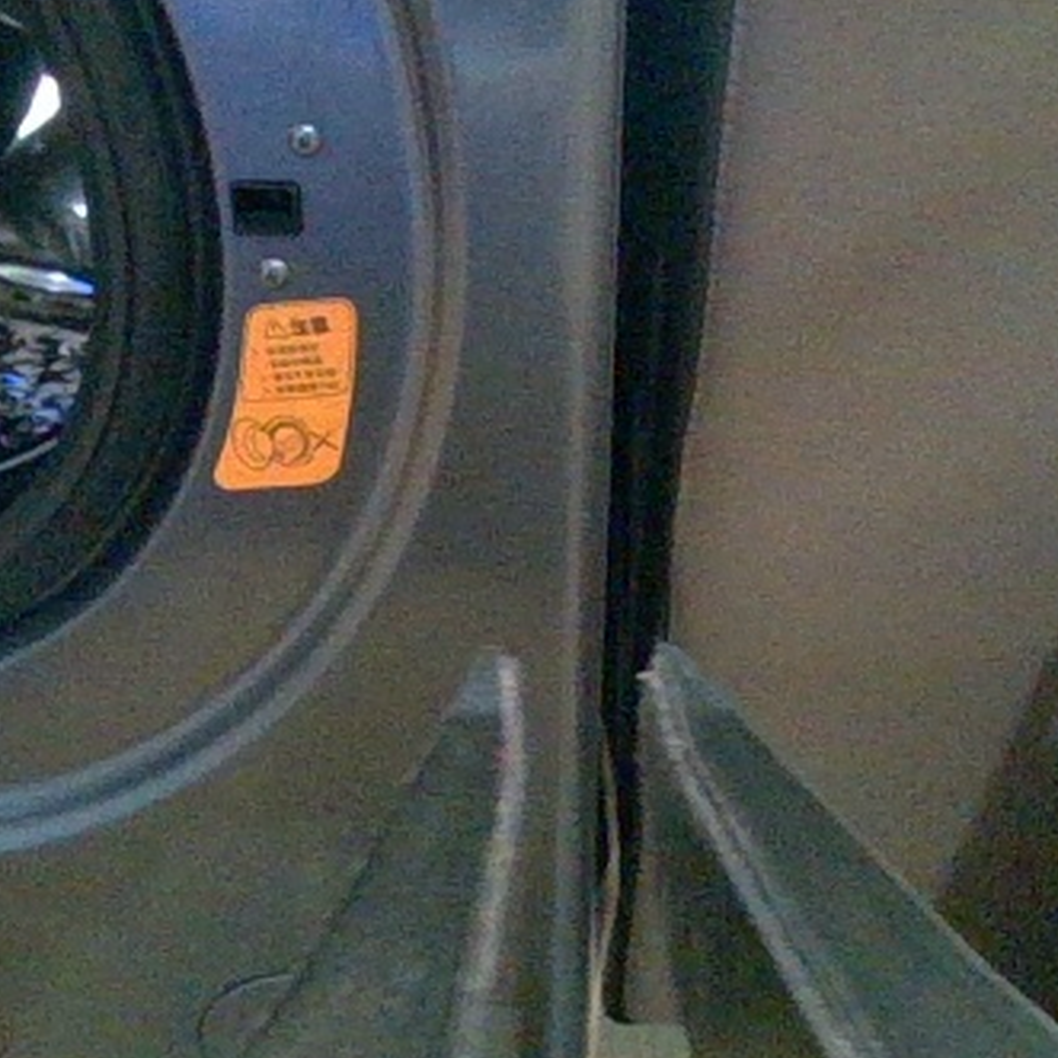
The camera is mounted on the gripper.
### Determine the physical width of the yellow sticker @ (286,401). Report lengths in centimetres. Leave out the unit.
3.3

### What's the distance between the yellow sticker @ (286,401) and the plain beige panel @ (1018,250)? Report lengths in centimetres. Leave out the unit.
19.8

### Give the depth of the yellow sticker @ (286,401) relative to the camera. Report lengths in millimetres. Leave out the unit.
353

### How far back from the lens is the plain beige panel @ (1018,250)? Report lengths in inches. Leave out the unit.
12.9

